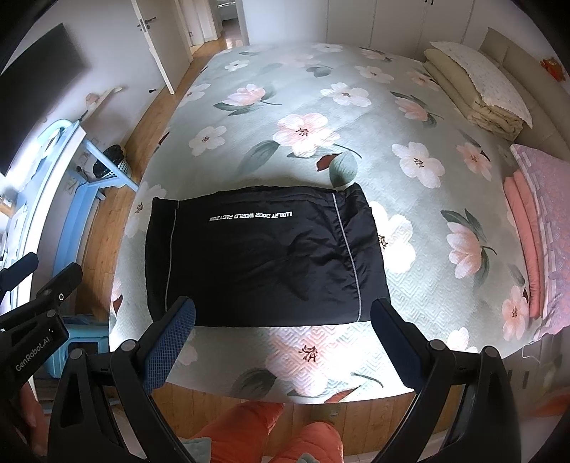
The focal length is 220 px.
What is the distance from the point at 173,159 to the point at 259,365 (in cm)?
69.0

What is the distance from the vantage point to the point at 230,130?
685 millimetres

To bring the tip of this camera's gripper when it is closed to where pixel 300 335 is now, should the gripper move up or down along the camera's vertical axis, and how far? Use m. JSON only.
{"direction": "down", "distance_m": 0.178}

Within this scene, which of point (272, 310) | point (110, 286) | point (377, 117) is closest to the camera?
point (272, 310)

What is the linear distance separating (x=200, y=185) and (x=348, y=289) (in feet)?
1.62

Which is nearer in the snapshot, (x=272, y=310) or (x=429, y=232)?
(x=272, y=310)

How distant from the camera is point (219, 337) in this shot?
445 mm

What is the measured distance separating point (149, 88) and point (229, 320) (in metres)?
2.58

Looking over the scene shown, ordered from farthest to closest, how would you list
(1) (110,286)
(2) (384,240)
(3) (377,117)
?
(1) (110,286) → (3) (377,117) → (2) (384,240)

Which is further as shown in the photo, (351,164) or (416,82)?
(416,82)

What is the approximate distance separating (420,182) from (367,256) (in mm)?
367

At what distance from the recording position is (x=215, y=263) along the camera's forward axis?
43.5 centimetres

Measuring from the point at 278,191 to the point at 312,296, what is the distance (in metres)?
0.23

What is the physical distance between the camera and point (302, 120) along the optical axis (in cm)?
68.8

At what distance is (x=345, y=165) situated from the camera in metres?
0.61

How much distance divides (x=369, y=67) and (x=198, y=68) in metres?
2.31

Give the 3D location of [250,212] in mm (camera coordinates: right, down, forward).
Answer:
(-72, -53, 456)

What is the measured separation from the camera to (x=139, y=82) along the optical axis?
1.46 m

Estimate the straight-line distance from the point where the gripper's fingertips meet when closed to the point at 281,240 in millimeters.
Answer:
315

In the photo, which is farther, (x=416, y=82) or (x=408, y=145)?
(x=416, y=82)

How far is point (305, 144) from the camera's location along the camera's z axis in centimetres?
64.2

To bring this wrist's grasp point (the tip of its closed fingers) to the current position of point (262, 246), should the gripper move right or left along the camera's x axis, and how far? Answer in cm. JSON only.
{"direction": "left", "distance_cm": 4.7}

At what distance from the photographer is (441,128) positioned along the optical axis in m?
0.69

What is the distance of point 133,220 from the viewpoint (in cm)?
59.5

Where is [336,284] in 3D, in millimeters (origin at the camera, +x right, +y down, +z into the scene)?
(99, 89, 409)

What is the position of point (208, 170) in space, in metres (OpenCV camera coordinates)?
(-0.236, -0.208, 0.624)

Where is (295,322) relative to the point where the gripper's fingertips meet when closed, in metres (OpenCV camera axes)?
(0.018, 0.128, 0.274)
